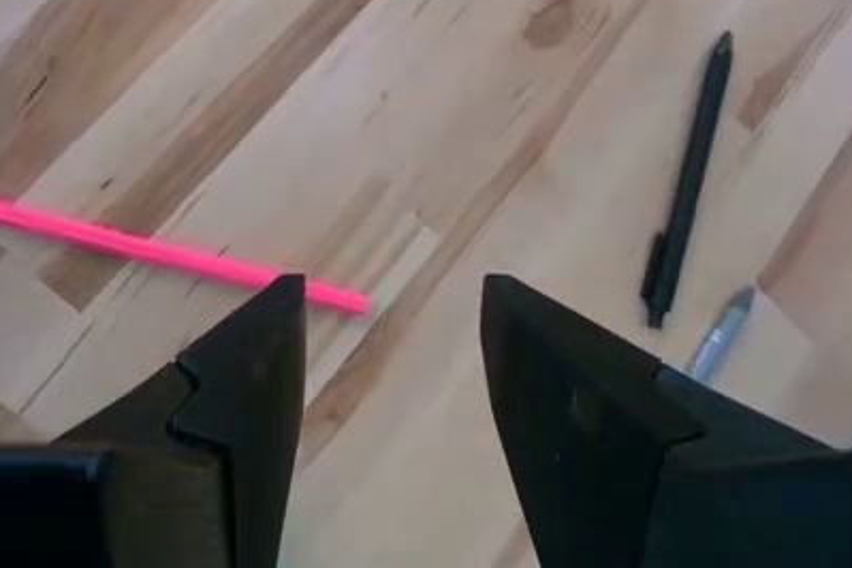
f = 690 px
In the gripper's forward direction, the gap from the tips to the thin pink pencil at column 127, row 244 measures 5.4 inches.
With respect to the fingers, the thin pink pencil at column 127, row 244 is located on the left.
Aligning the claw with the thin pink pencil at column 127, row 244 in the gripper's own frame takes 3.5 inches to the left and 2.0 inches down.
